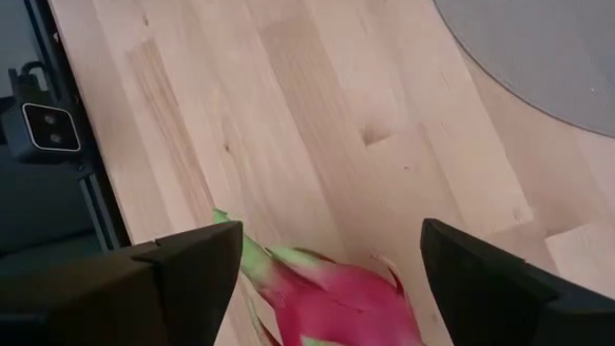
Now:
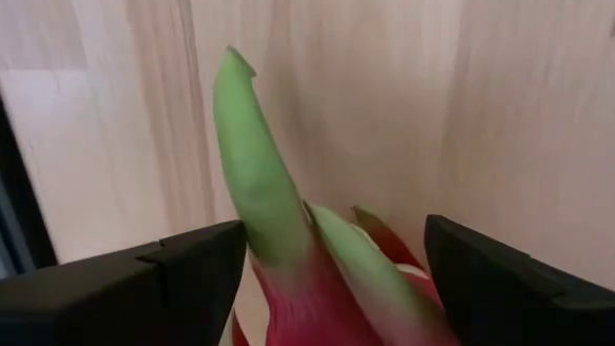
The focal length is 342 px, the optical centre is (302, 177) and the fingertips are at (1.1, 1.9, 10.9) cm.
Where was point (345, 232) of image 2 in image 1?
[292, 250]
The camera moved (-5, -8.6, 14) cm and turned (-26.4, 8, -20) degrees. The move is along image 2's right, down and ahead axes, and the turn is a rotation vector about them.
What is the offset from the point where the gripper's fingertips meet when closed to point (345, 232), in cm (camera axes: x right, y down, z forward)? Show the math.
Same point in image 1: (292, 250)
Lens distortion: small
With the camera's turn undone = (292, 250) rotated by (26.4, -8, 20) degrees = (246, 75)
Parallax in y = 75 − 232 = -157 px
Pixels from centre = 75 − 177 = -102 px
Depth = (focal length × move down − pixels from centre × move ahead) / parallax = (342 × (-8.6) − (-102) × 14) / (-157) = (-2941.2 − (-1428)) / (-157) = -1513.2 / (-157) = 9.6 cm
Right of the camera = (x − centre x) × depth / focal length = (345 − 302) × 9.6 / 342 = 1.2 cm
Down from the camera = (y − centre y) × depth / focal length = (232 − 177) × 9.6 / 342 = 1.5 cm
Offset = (right, down, depth) − fingertips = (1.2, 1.5, 9.6) − (1.1, 1.9, 10.9) = (0.1, -0.4, -1.3) cm
Is that point where the fingertips would close? yes
